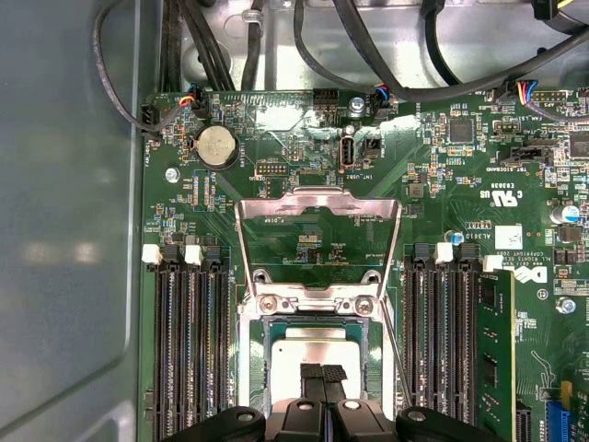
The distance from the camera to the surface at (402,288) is 18 centimeters.
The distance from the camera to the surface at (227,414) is 10 centimeters.
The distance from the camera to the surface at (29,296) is 12 centimeters.
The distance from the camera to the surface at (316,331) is 17 centimeters.
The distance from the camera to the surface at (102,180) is 16 centimeters.
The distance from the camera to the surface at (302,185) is 18 centimeters.
